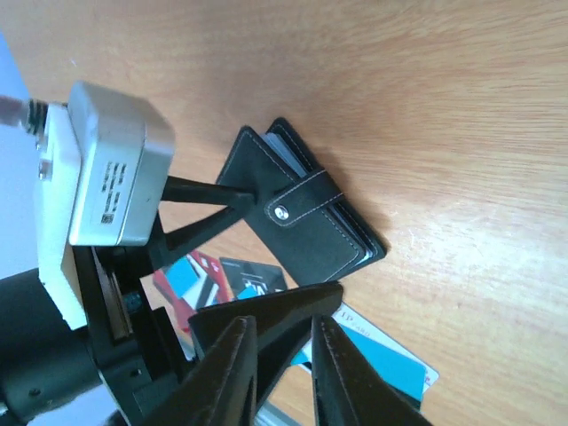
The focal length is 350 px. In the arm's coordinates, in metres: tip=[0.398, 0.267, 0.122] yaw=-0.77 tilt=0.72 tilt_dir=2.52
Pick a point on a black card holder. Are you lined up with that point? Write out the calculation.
Black card holder: pixel (304, 219)
Going straight down, the gripper lands at: (436, 189)
Error right in the image ≈ -0.063 m
Error up in the image ≈ -0.035 m
Image right, in the arm's axes = (cos(yaw), sin(yaw)) = (cos(-0.77), sin(-0.77)) = (0.718, -0.696)
Image up, in the arm's axes = (-sin(yaw), cos(yaw)) = (0.696, 0.718)
Move = error right × image right + error up × image up = -0.063 × (0.718, -0.696) + (-0.035) × (0.696, 0.718) = (-0.070, 0.019) m
Target = tip + move = (0.398, 0.267) + (-0.070, 0.019) = (0.328, 0.286) m
Length of the move = √((-0.070)² + 0.019²) = 0.073 m
Lined up (within 0.02 m)? 0.073 ≥ 0.02, so no
